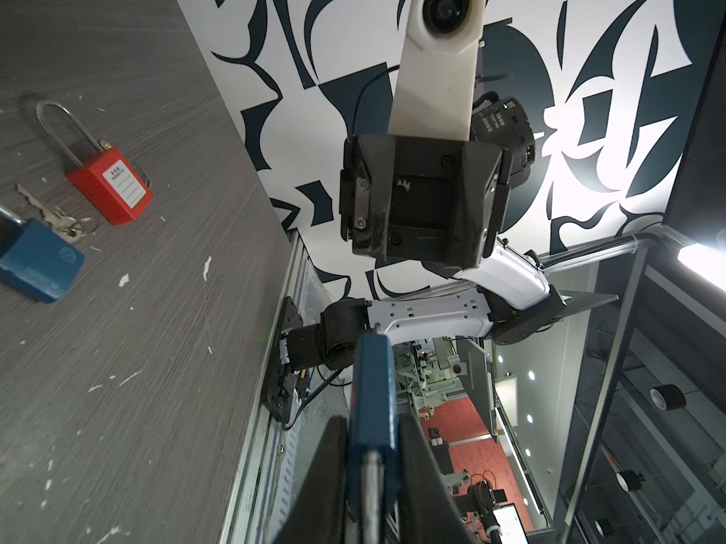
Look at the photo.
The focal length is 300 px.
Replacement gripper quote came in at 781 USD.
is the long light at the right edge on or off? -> on
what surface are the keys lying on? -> grey wood-grain tabletop
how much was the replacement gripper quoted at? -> 781 USD
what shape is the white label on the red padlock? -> The label is rectangular.
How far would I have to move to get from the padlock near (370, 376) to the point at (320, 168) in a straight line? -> Approximately 625 millimeters.
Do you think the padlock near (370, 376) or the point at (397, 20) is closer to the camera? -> The padlock near (370, 376).
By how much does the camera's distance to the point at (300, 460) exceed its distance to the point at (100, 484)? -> Approximately 271 millimeters.
